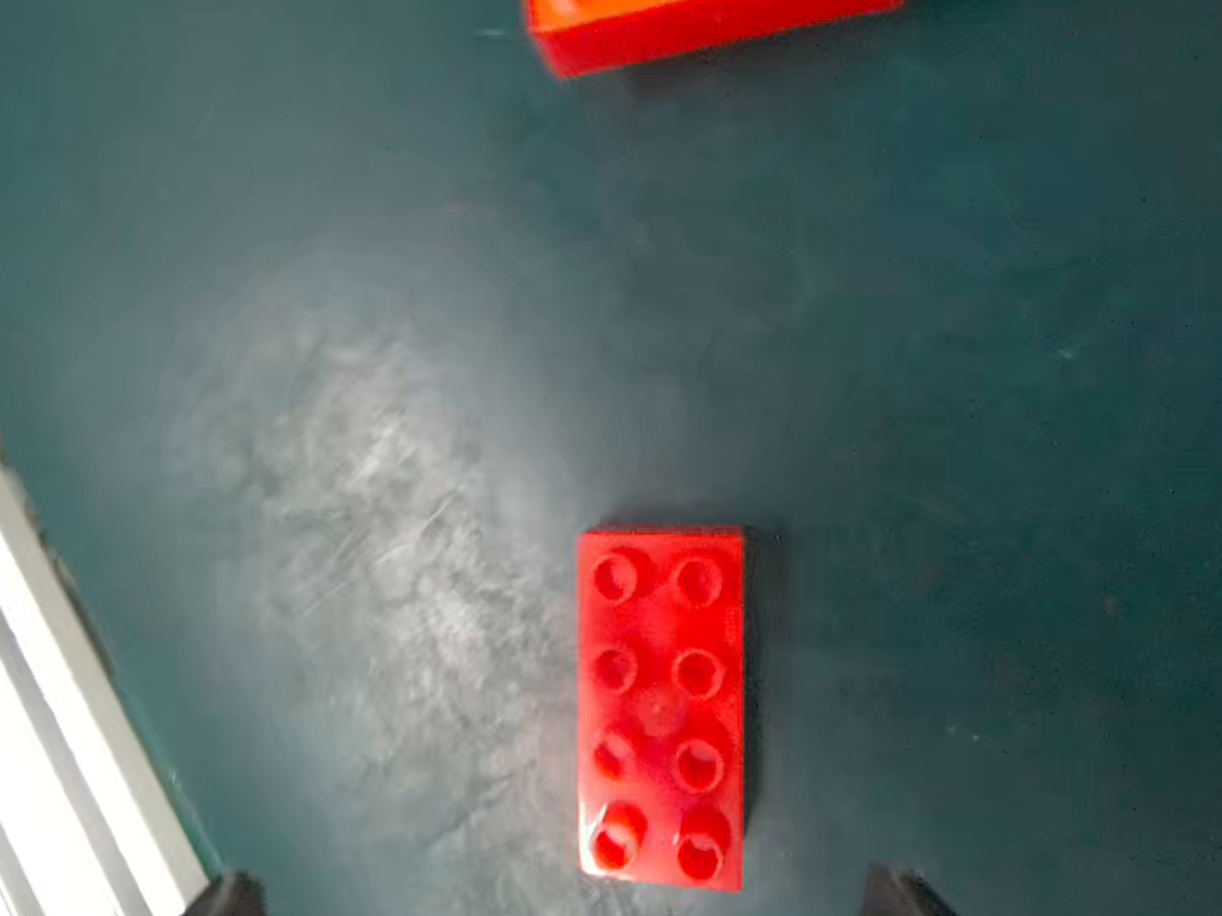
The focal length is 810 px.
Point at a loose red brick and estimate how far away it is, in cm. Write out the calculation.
Pixel: (663, 709)
Edges: (577, 710), (750, 710)
Apparent span = 750 − 577 = 173 px
Actual span ≈ 3.4 cm
Depth = focal length × actual span ÷ apparent span = 810 × 3.4 ÷ 173 = 15.9 cm
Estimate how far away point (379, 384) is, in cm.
19.3
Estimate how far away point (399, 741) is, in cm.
19.2
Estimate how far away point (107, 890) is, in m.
0.207
